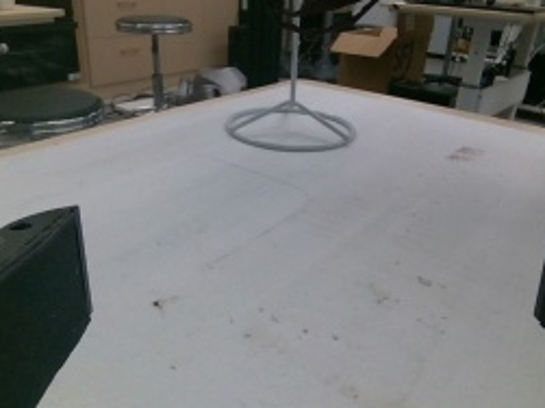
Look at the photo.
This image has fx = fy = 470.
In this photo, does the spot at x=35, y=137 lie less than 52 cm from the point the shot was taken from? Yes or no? no
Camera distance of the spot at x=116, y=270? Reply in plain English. Around 26.0 cm.
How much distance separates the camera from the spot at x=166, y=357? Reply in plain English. Roughly 20.4 cm.
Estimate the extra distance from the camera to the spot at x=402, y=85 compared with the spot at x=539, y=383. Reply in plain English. It's 198.0 cm deeper.
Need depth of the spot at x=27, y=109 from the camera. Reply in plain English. About 116.2 cm.
